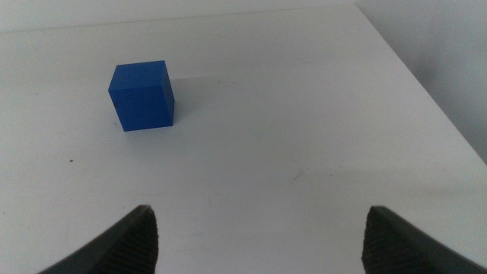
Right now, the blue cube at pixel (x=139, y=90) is 25.4 cm from the gripper tips.
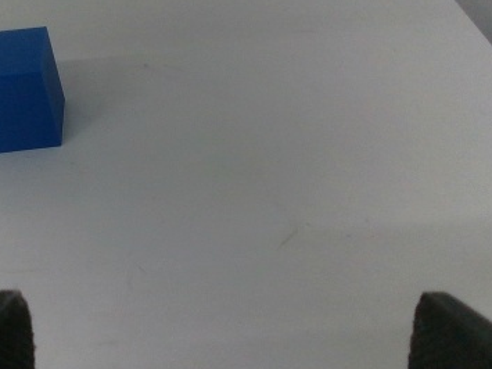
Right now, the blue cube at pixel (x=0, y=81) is 25.7 cm from the gripper tips.
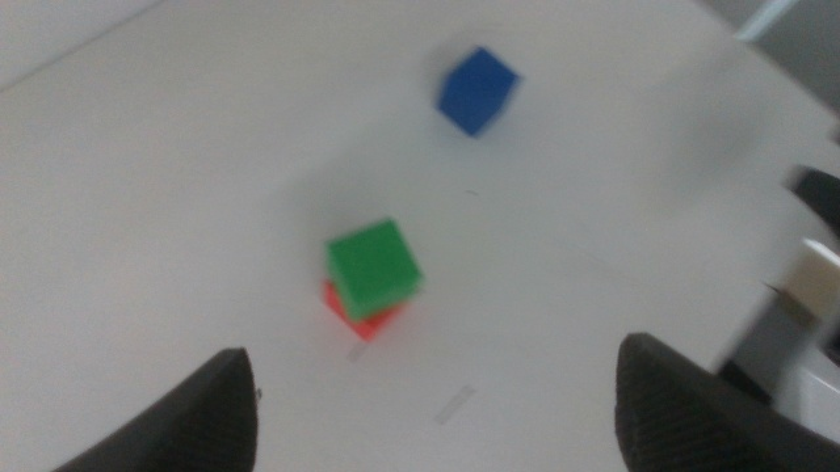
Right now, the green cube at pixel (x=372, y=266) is 27.6 cm from the gripper tips.
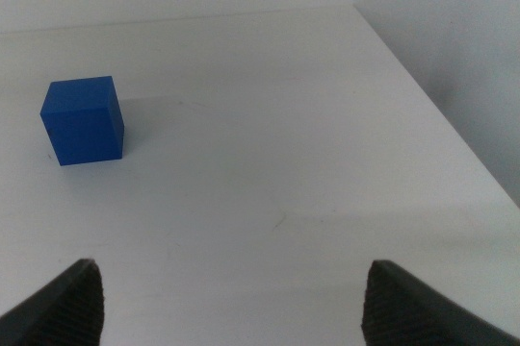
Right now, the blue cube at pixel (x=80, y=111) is 25.5 cm from the gripper tips.
